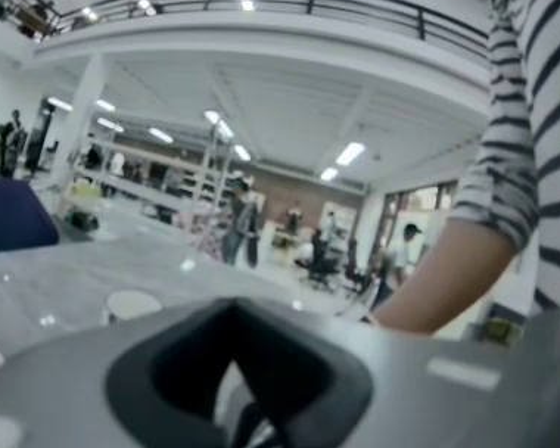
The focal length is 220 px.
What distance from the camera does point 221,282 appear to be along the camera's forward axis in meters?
0.68

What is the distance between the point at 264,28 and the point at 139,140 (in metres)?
4.70

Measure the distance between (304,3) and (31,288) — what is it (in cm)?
304.3

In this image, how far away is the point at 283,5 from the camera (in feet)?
6.08

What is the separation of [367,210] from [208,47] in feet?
17.54

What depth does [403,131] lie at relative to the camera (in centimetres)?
319.7

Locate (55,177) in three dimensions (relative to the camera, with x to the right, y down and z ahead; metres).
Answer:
(-2.871, -0.505, 1.910)

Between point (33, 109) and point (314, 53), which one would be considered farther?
point (33, 109)

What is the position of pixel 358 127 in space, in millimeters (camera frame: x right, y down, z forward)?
(1348, -1534, 3448)

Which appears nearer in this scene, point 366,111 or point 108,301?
point 108,301

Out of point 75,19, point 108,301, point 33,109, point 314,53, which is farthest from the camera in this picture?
point 33,109

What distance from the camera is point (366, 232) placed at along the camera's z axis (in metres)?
5.98

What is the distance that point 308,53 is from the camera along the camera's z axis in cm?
167.6

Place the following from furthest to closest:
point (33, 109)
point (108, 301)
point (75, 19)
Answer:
point (33, 109)
point (75, 19)
point (108, 301)

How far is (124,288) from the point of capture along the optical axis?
0.41m

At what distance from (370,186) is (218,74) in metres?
4.92

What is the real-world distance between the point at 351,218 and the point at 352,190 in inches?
28.54

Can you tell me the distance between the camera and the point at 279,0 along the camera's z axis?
179.0 cm

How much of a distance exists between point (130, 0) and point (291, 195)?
17.927ft

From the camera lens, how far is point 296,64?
5.779ft

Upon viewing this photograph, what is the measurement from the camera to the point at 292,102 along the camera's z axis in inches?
122.20

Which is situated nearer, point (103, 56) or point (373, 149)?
point (103, 56)

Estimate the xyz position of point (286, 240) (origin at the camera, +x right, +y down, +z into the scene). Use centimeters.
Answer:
(17.6, 44.0, 584.6)
